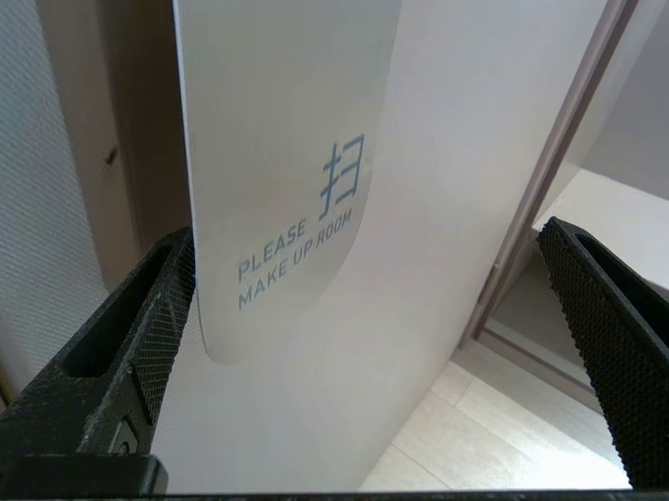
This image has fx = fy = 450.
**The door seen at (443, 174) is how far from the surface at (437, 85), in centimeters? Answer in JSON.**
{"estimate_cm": 12.4}

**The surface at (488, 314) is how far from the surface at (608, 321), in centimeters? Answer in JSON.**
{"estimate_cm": 122.9}

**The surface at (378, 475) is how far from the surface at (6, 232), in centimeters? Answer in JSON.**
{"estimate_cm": 100.2}

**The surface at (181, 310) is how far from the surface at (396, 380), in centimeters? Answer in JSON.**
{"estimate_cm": 68.6}

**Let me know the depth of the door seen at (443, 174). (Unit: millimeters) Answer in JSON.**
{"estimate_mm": 463}

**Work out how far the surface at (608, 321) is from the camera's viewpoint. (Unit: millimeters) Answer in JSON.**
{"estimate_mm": 90}

